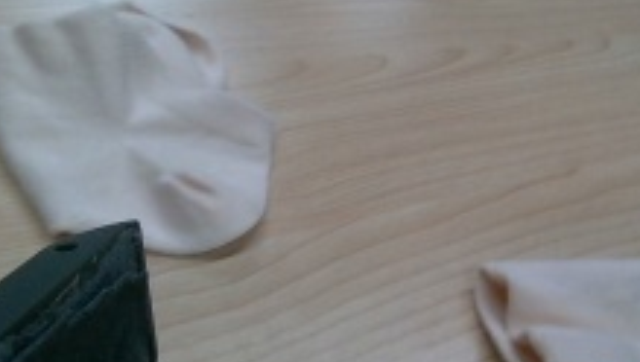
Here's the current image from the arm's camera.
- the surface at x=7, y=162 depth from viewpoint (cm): 21.5
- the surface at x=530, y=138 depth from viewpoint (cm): 28.7
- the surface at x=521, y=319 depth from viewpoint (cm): 19.4
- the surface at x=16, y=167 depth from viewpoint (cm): 20.8
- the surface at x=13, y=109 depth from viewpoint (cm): 21.7
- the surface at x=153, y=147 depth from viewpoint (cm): 21.9
